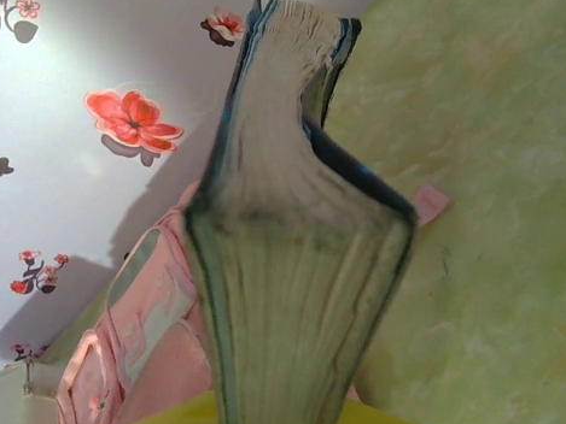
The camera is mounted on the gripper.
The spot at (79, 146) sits 21.9 inches from the camera.
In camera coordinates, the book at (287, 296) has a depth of 2.2 inches.
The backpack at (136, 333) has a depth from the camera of 17.6 inches.
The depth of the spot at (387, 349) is 12.7 inches.
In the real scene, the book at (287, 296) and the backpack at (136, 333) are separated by 16.9 inches, point to point.
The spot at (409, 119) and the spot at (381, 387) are 8.3 inches apart.
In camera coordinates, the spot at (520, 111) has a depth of 12.7 inches.
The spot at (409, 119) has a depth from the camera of 15.4 inches.
